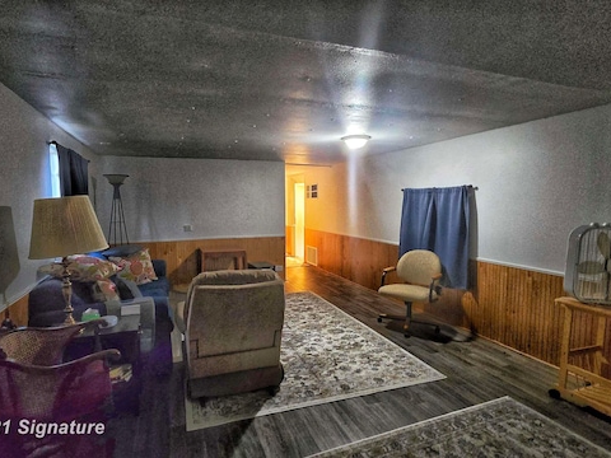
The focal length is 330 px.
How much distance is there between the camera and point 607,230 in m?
2.67

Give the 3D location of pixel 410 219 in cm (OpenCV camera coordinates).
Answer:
(141, -13, 465)

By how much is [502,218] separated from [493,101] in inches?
57.4

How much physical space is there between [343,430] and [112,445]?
1399mm

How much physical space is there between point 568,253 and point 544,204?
69 cm

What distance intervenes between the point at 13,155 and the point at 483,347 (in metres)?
4.37

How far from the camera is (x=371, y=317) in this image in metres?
4.27

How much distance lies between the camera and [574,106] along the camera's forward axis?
9.32 feet

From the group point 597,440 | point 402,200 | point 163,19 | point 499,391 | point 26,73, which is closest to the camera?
point 163,19

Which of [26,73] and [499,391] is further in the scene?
[499,391]

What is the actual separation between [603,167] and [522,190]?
25.6 inches

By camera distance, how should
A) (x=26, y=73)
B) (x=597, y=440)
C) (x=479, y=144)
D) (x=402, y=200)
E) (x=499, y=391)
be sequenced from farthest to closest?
(x=402, y=200), (x=479, y=144), (x=499, y=391), (x=597, y=440), (x=26, y=73)

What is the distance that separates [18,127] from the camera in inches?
83.9

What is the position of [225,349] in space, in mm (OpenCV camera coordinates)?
(-583, 865, 2317)

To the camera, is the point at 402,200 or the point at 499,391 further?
the point at 402,200

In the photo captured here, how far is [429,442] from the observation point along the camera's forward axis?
6.77ft

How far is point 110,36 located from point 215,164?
4.34m

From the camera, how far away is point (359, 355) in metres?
3.16

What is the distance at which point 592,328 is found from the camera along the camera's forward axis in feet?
9.61

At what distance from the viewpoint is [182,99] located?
2.40 metres

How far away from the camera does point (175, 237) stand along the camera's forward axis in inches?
217

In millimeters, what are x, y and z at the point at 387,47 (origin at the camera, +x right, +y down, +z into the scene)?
(392, -888, 1647)

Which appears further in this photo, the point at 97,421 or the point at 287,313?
the point at 287,313
